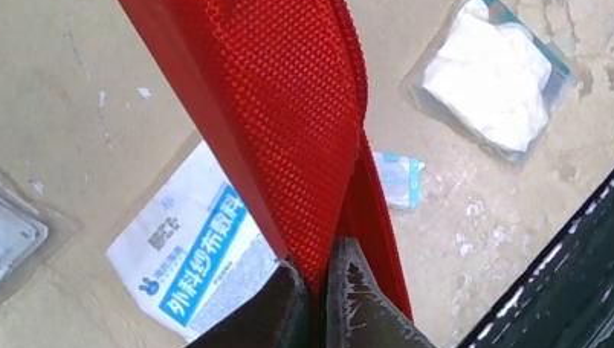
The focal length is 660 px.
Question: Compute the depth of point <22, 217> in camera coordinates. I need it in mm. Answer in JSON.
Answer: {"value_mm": 331}

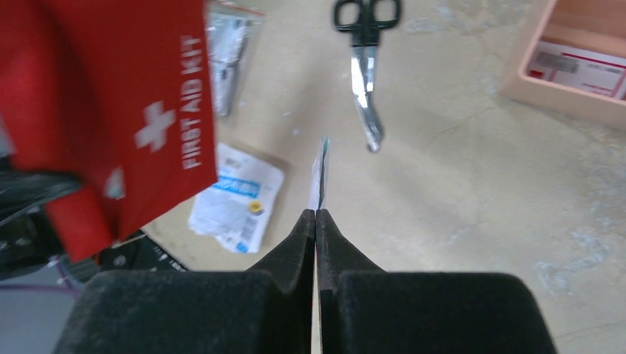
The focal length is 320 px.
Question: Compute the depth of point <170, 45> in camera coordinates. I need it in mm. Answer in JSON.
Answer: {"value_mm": 200}

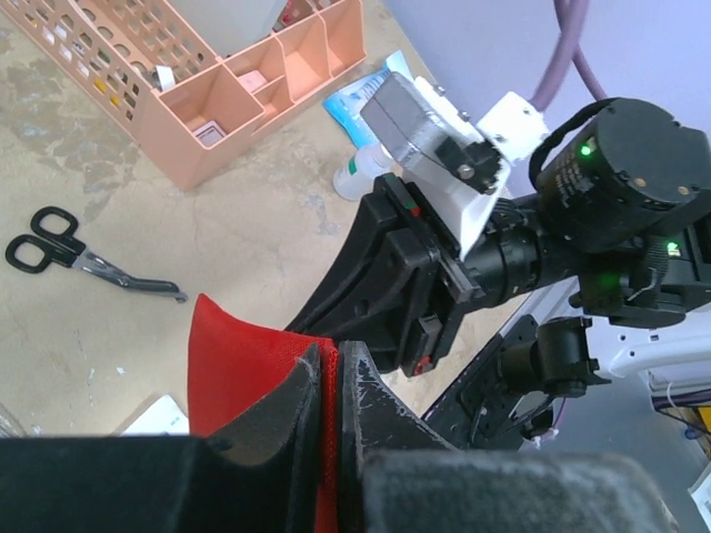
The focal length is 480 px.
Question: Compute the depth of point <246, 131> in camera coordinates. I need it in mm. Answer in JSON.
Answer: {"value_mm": 475}

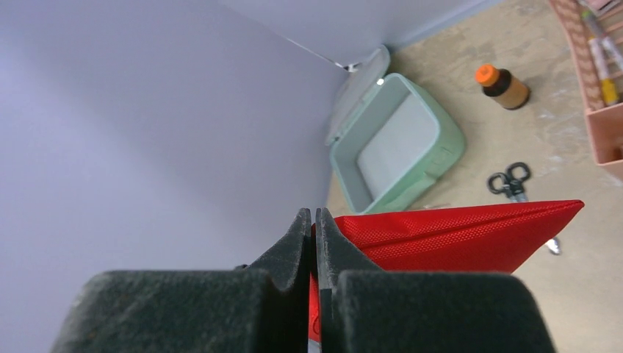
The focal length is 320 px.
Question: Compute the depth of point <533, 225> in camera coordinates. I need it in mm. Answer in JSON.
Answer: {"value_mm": 137}

